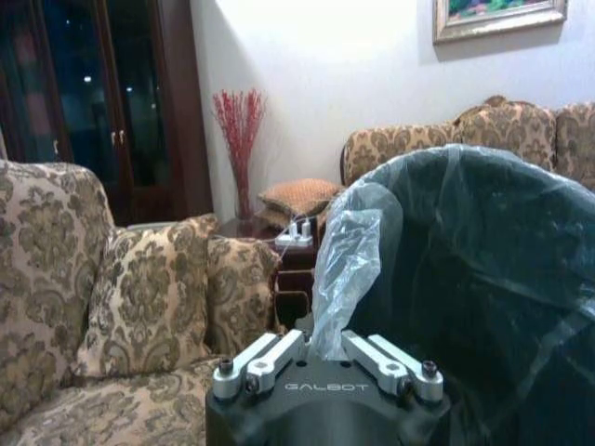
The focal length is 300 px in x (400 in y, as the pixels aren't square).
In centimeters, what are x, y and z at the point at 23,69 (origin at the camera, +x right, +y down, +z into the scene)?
(-207.7, -86.9, 225.6)

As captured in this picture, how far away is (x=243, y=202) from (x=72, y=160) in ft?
4.299

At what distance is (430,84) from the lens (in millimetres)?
2140

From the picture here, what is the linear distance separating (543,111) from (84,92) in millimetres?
3094

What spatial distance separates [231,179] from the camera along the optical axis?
2.500 m

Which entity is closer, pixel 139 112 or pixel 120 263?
pixel 120 263

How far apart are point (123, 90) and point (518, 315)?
2497 mm

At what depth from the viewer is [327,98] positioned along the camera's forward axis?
2.273 meters

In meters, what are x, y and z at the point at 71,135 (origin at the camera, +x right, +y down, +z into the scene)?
(-1.738, -0.505, 2.266)

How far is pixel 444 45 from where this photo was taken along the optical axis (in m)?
2.092

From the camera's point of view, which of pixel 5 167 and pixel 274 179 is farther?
pixel 274 179

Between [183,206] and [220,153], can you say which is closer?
[183,206]

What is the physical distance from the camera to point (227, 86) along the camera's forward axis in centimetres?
239.2

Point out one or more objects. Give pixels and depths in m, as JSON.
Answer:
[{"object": "translucent liner", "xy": [345, 270], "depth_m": 0.191}]

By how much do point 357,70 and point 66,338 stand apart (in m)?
2.046

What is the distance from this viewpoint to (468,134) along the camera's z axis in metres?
1.901

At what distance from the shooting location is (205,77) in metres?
2.412

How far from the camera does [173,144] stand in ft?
6.987
